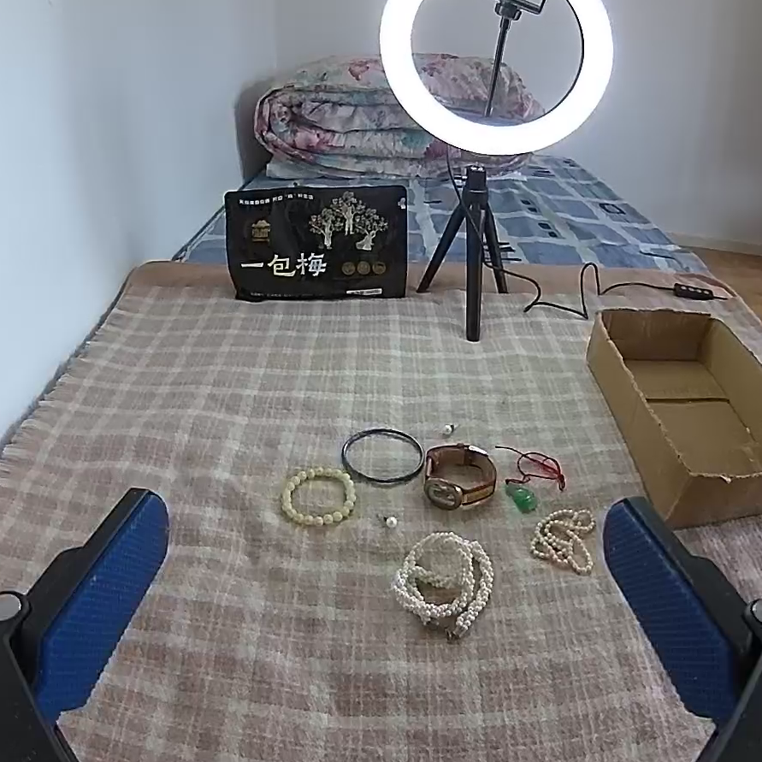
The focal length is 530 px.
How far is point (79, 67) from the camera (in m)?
0.51
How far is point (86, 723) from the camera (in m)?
0.22
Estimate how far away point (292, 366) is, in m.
0.56
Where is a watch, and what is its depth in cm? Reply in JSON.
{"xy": [441, 493], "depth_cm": 39.4}
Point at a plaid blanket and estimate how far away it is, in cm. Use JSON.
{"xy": [270, 705], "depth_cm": 25.6}
